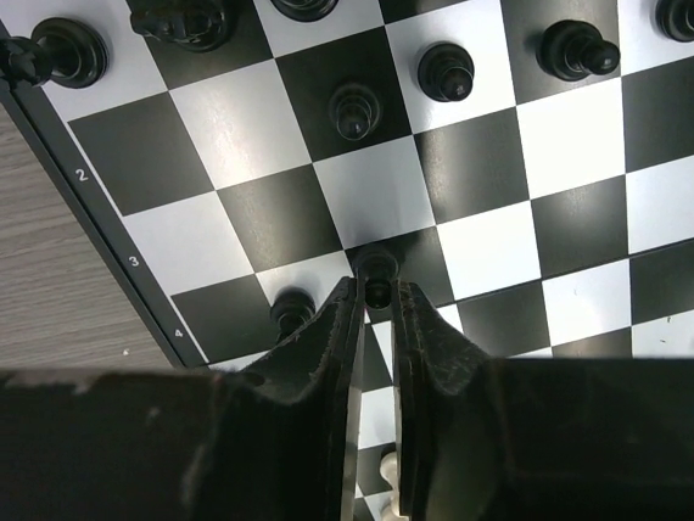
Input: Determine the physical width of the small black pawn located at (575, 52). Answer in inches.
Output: 0.6 in
